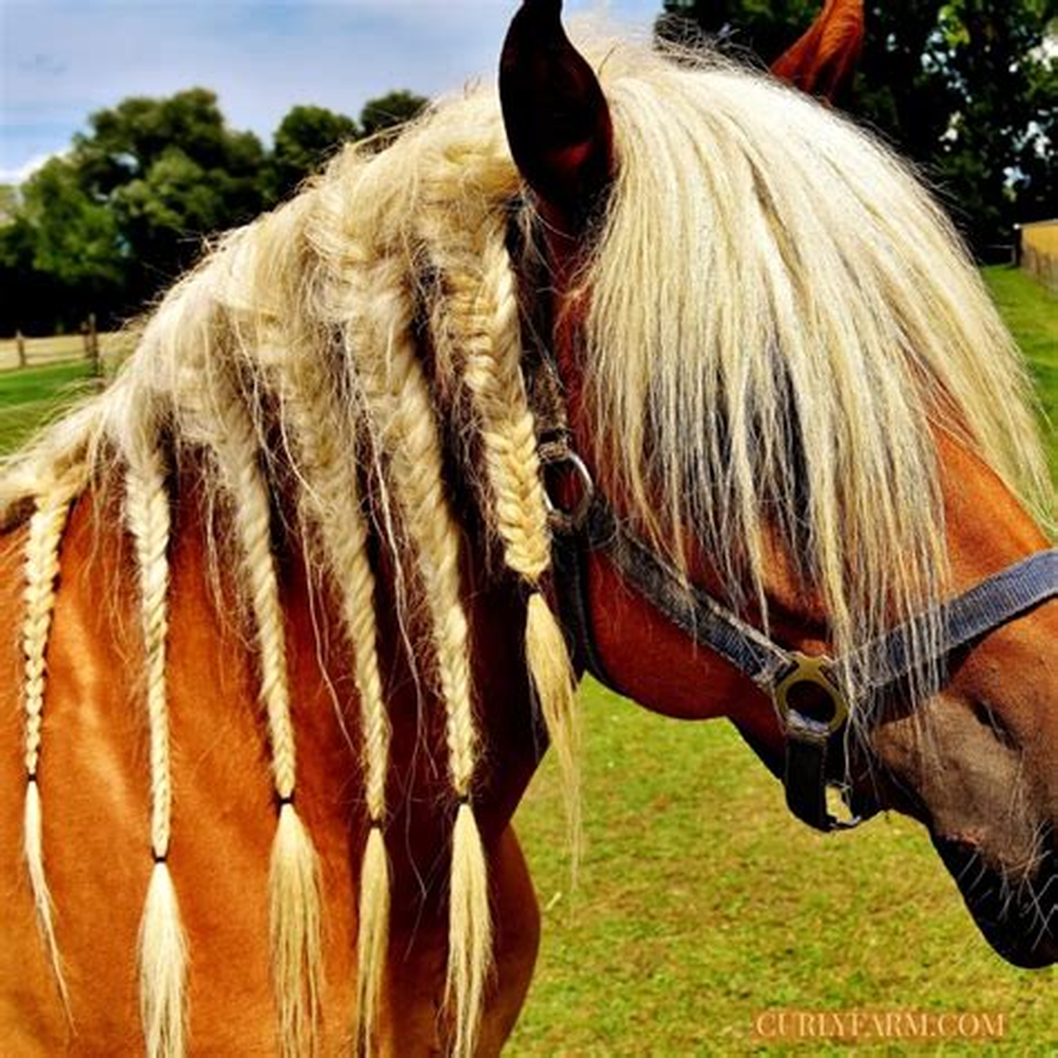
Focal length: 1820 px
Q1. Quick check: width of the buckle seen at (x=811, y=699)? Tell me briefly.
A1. About 6 centimetres, judging by the image.

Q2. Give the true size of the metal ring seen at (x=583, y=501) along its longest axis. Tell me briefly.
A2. I make the metal ring seen at (x=583, y=501) about 5 centimetres.

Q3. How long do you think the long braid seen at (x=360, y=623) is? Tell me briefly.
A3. Maybe 45 centimetres.

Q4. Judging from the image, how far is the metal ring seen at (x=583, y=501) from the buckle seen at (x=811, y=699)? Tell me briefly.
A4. Around 18 centimetres.

